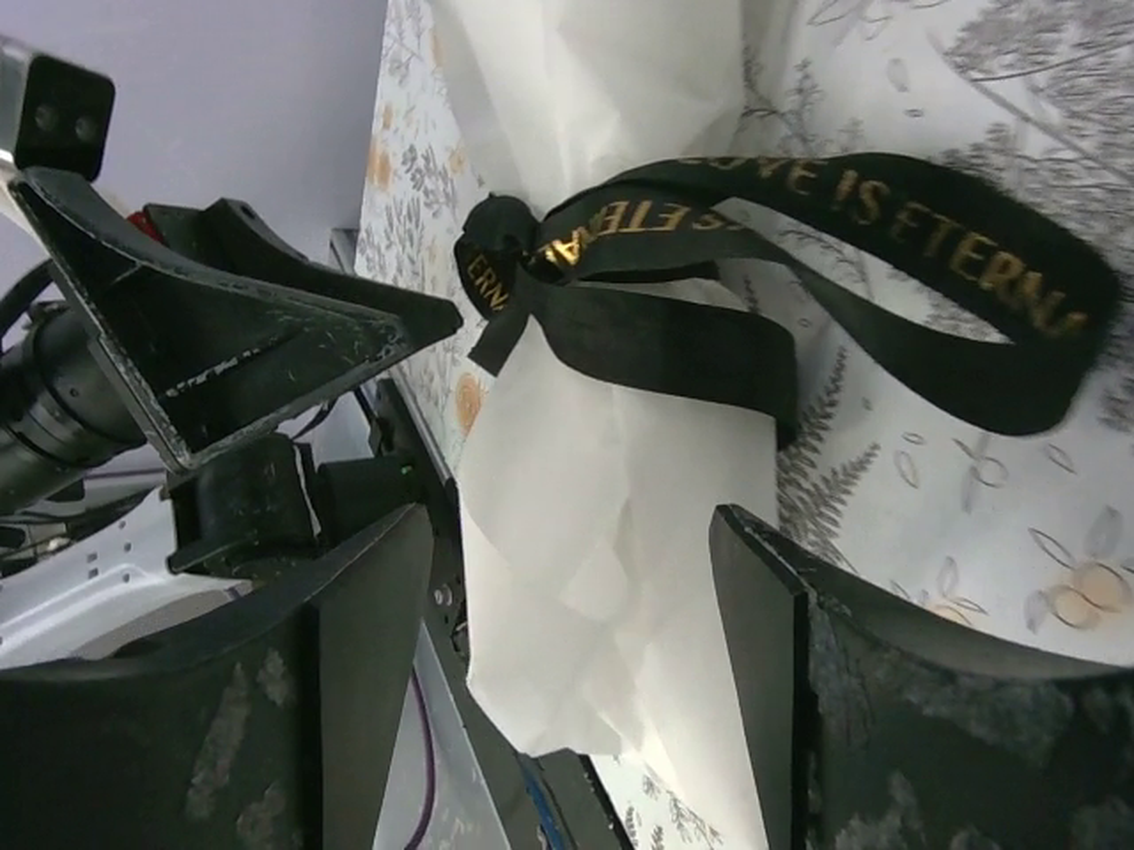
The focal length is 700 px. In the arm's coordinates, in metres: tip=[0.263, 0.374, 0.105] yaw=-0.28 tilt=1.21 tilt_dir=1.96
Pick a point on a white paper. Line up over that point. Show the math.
White paper: at (592, 482)
Spot straight below the gripper: (840, 492)
Gap right in the picture ≈ -0.025 m
Gap up in the picture ≈ 0.004 m
Picture right, in the arm's axes = (cos(yaw), sin(yaw)) = (cos(-0.28), sin(-0.28)) = (0.961, -0.276)
Picture up, in the arm's axes = (-sin(yaw), cos(yaw)) = (0.276, 0.961)
Move = gap right × picture right + gap up × picture up = -0.025 × (0.961, -0.276) + 0.004 × (0.276, 0.961) = (-0.023, 0.011) m
New position = tip + move = (0.263, 0.374) + (-0.023, 0.011) = (0.240, 0.385) m
Length of the move = √((-0.023)² + 0.011²) = 0.025 m
Already lined up (within 0.02 m)? 0.025 ≥ 0.02, so no
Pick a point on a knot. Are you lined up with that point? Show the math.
Knot: at (502, 225)
Spot straight below the gripper: (840, 492)
Gap right in the picture ≈ -0.082 m
Gap up in the picture ≈ 0.084 m
Picture right, in the arm's axes = (cos(yaw), sin(yaw)) = (cos(-0.28), sin(-0.28)) = (0.961, -0.276)
Picture up, in the arm's axes = (-sin(yaw), cos(yaw)) = (0.276, 0.961)
Move = gap right × picture right + gap up × picture up = -0.082 × (0.961, -0.276) + 0.084 × (0.276, 0.961) = (-0.056, 0.103) m
New position = tip + move = (0.263, 0.374) + (-0.056, 0.103) = (0.207, 0.477) m
Length of the move = √((-0.056)² + 0.103²) = 0.117 m
Lined up (within 0.02 m)? 0.117 ≥ 0.02, so no
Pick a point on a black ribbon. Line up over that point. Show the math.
Black ribbon: at (644, 229)
Spot straight below the gripper: (840, 492)
Gap right in the picture ≈ -0.001 m
Gap up in the picture ≈ 0.065 m
Picture right, in the arm's axes = (cos(yaw), sin(yaw)) = (cos(-0.28), sin(-0.28)) = (0.961, -0.276)
Picture up, in the arm's axes = (-sin(yaw), cos(yaw)) = (0.276, 0.961)
Move = gap right × picture right + gap up × picture up = -0.001 × (0.961, -0.276) + 0.065 × (0.276, 0.961) = (0.017, 0.063) m
New position = tip + move = (0.263, 0.374) + (0.017, 0.063) = (0.280, 0.437) m
Length of the move = √(0.017² + 0.063²) = 0.065 m
Already lined up (within 0.02 m)? 0.065 ≥ 0.02, so no
